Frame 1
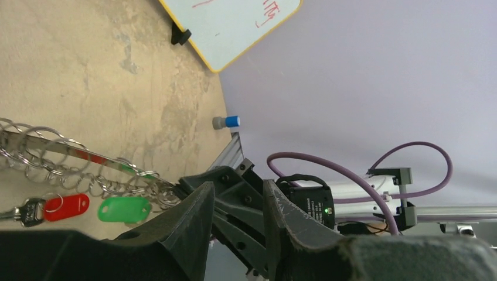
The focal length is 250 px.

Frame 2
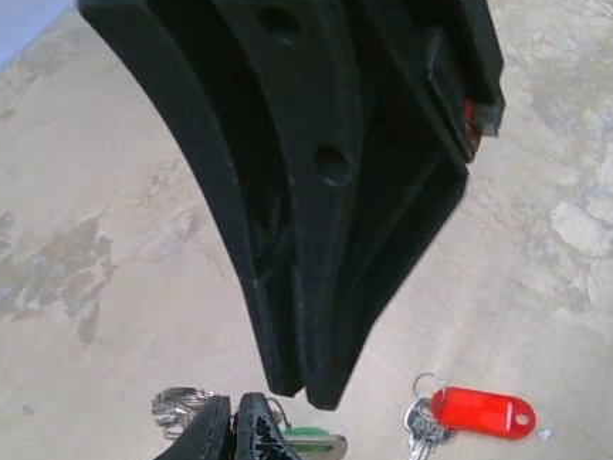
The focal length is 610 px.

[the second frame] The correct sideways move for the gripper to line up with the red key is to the right.
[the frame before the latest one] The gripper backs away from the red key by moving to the right.
